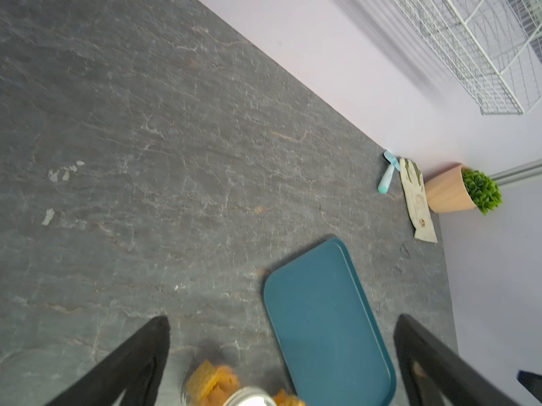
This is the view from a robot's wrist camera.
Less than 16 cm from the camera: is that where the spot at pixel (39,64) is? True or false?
false
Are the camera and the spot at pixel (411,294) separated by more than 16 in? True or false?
true
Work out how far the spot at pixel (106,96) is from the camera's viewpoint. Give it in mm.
325 mm
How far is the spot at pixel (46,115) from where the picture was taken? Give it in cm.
28.3 cm
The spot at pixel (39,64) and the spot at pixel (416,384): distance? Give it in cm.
46.5 cm
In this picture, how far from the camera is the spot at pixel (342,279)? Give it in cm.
45.5 cm
